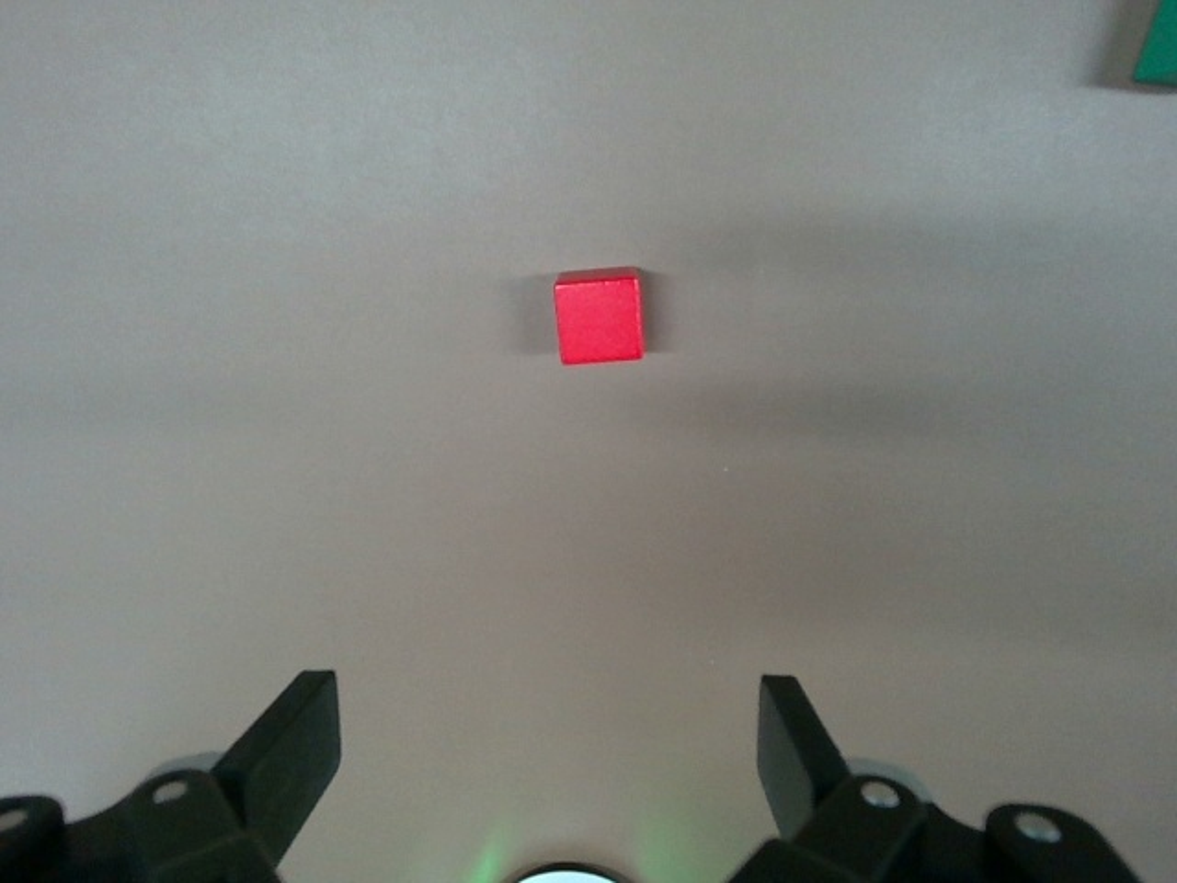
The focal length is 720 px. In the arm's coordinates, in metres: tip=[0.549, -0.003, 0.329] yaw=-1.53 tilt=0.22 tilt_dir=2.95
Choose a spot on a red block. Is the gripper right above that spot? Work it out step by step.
Red block: at (598, 302)
Going straight down, the gripper lands at: (602, 394)
Offset right in the image: about 0.001 m
Offset up in the image: about 0.068 m
Image right, in the arm's axes = (cos(yaw), sin(yaw)) = (cos(-1.53), sin(-1.53)) = (0.041, -0.999)
Image up, in the arm's axes = (-sin(yaw), cos(yaw)) = (0.999, 0.041)
Move = offset right * image right + offset up * image up = 0.001 * (0.041, -0.999) + 0.068 * (0.999, 0.041) = (0.068, 0.002) m
Goal = tip + move = (0.549, -0.003) + (0.068, 0.002) = (0.617, -0.001) m
Distance to move = sqrt(0.068^2 + 0.002^2) = 0.068 m
Lined up (within 0.02 m)? 0.068 >= 0.02, so no
